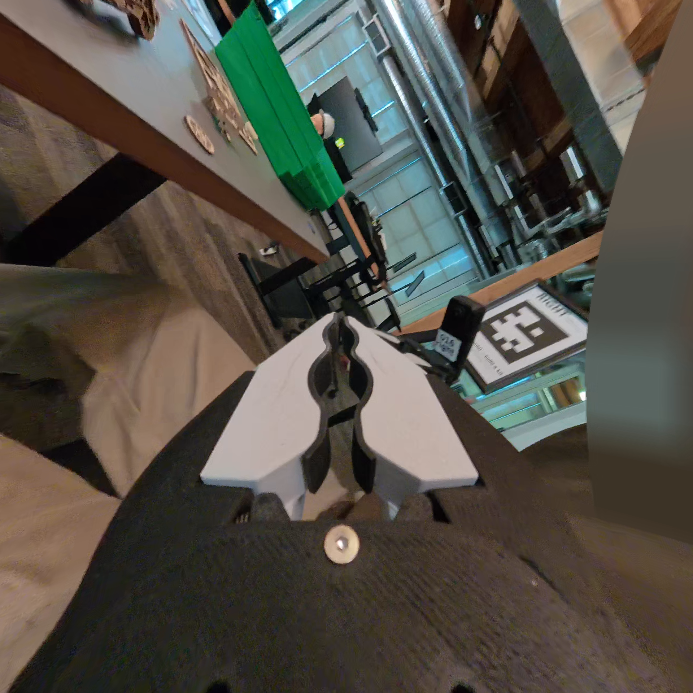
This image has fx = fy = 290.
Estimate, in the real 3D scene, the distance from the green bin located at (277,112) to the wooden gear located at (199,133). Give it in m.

0.345 meters

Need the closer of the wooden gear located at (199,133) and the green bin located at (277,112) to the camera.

The wooden gear

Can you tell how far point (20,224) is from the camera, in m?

0.799 meters

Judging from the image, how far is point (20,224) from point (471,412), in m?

1.228 meters

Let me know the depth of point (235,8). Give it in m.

1.935 meters

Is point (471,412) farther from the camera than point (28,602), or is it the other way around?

Point (28,602)

